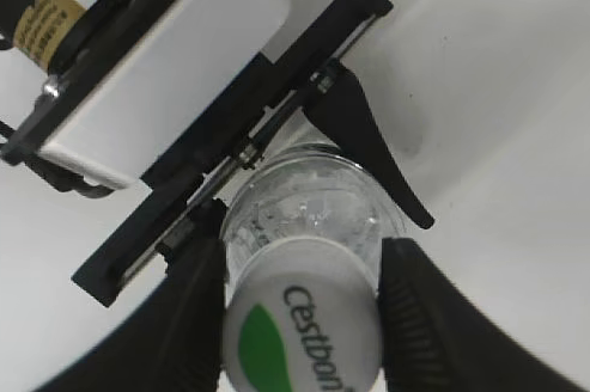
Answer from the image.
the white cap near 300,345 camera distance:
4.2 inches
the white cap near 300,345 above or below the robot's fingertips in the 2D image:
below
